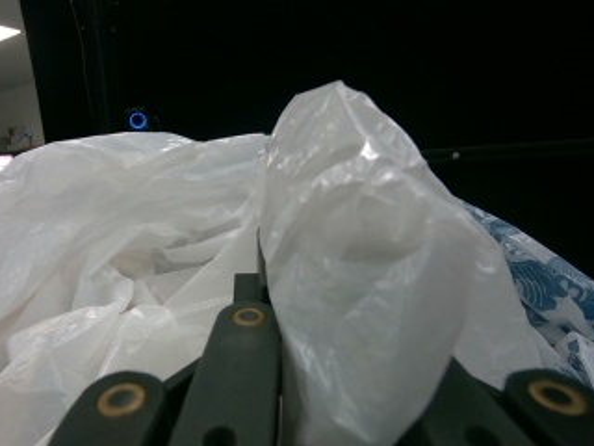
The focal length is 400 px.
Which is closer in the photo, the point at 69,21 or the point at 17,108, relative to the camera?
the point at 69,21

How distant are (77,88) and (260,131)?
2.276 feet

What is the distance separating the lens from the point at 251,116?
119.4 centimetres

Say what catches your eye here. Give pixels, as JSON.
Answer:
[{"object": "crumpled bag", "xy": [359, 261]}]

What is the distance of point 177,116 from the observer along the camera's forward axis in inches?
50.74

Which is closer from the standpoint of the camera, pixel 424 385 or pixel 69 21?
pixel 424 385

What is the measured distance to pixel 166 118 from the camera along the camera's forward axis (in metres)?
1.305

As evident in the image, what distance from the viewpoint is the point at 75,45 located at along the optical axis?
1.315 m

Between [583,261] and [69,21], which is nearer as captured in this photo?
[583,261]

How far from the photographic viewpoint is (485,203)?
39.83 inches

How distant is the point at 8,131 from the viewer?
4.703 m

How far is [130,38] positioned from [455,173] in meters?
1.099

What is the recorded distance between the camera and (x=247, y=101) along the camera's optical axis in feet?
3.891

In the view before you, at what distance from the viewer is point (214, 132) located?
1254mm

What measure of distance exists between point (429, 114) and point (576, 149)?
0.312 metres

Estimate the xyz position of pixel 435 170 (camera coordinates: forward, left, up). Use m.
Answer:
(1.033, -0.340, 0.131)

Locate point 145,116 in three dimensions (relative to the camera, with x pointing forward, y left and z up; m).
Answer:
(1.303, 0.505, 0.357)

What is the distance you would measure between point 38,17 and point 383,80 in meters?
1.119
